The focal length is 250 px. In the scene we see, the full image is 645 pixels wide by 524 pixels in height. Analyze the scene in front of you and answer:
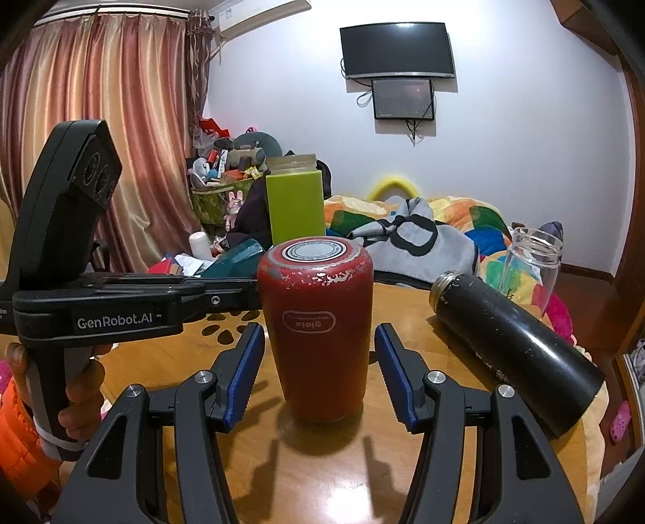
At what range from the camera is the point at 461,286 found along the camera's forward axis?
0.701 ft

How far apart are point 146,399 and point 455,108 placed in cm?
182.3

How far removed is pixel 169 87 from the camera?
4.445 feet

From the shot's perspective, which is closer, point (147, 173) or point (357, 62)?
point (357, 62)

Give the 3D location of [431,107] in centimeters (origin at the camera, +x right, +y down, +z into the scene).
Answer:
(71.9, -100.3, 120.8)

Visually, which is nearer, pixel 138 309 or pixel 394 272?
pixel 138 309

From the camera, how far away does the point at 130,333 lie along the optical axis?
69mm

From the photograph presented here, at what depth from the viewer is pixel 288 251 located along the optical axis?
0.419ft

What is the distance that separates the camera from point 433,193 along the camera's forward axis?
60.44 inches

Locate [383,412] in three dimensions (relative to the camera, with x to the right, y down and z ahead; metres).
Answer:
(0.051, 0.111, 0.164)

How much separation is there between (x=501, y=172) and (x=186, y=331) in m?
1.84

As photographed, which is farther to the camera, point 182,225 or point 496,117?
point 182,225

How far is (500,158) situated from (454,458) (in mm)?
1823

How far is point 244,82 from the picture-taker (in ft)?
5.37

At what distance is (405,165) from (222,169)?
135.0 centimetres

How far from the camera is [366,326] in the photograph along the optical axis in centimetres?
12.5

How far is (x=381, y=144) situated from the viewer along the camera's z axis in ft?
5.01

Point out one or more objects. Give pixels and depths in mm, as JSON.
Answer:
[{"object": "tipped teal ceramic cup", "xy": [238, 258], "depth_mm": 313}, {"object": "worn red metal cup", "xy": [317, 323], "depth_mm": 109}]
